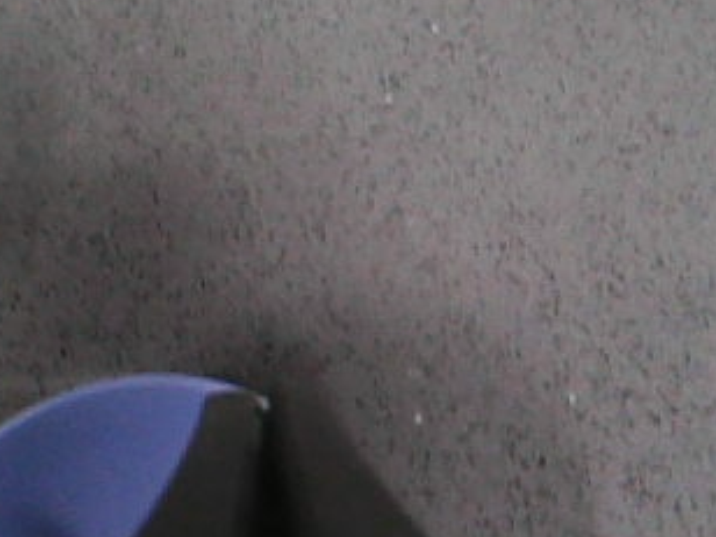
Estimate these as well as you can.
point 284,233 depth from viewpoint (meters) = 0.434
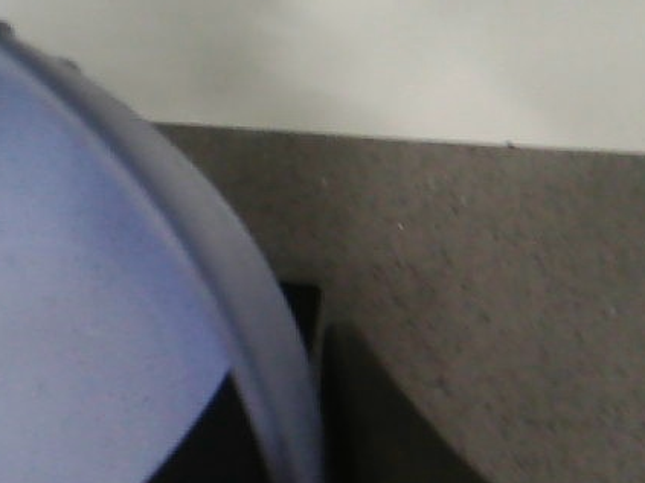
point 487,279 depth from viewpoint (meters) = 0.426
